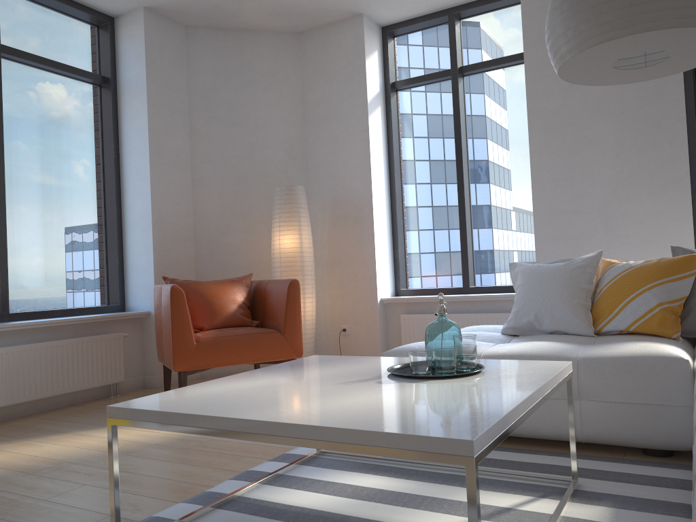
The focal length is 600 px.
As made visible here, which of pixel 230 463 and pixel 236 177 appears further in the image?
pixel 236 177

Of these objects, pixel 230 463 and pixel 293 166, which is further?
pixel 293 166

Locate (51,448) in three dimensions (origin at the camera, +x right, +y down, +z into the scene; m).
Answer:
(-1.49, 0.94, 3.03)

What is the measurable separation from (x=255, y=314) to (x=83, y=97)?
2.22 metres

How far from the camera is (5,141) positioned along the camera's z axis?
4203mm

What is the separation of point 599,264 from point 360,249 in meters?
2.25

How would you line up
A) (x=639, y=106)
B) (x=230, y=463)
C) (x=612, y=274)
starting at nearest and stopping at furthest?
(x=230, y=463), (x=612, y=274), (x=639, y=106)

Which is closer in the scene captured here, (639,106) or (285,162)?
(639,106)

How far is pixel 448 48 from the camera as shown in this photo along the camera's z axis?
17.0 feet

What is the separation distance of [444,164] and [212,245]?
2.11m

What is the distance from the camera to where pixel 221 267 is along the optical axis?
5.13 meters

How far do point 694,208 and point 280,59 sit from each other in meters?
3.52

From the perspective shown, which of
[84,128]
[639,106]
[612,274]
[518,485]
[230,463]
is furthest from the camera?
[84,128]

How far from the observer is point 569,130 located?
425 centimetres

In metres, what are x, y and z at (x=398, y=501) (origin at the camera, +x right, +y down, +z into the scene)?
(0.17, 0.82, 2.04)

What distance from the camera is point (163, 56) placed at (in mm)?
4906

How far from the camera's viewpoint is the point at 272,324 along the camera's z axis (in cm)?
417

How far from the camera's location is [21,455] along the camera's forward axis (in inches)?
115

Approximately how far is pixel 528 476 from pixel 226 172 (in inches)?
148

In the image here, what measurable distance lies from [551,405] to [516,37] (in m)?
3.43

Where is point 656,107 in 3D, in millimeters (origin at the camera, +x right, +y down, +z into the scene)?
(2032, -1015, 3974)

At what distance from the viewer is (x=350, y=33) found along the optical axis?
5135 millimetres

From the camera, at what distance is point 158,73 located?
4.85 meters
